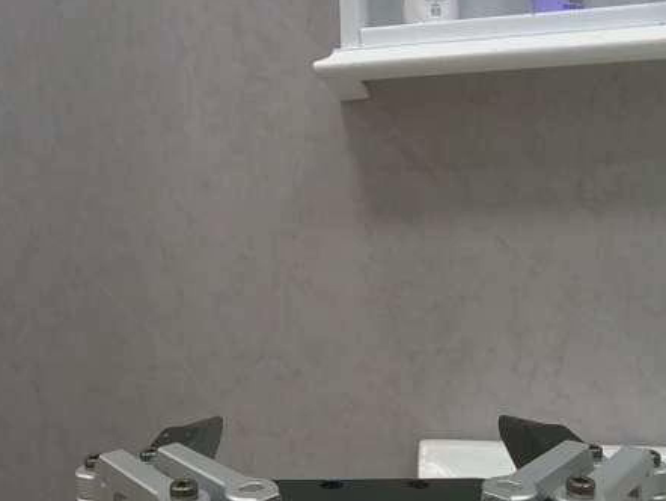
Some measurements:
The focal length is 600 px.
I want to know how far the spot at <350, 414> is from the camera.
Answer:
0.649 m or so.
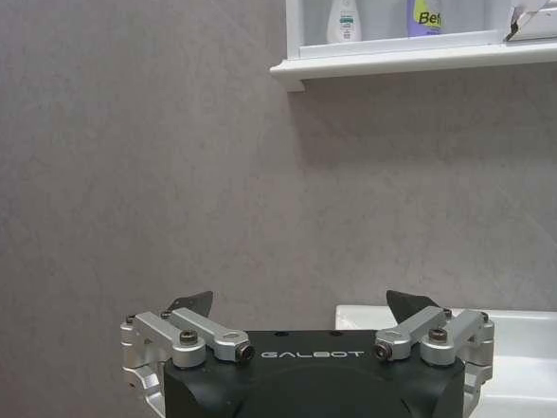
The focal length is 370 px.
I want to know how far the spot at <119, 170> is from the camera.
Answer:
0.693 m or so.
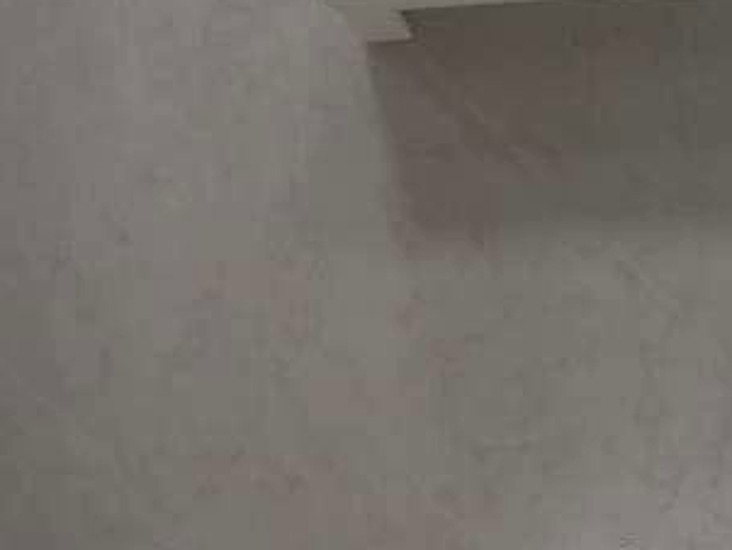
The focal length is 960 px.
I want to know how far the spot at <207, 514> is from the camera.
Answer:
0.668 m or so.
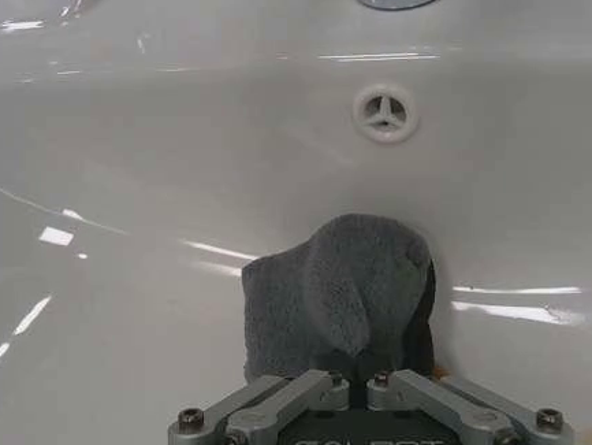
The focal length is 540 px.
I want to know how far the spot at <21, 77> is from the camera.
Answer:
0.291 m or so.
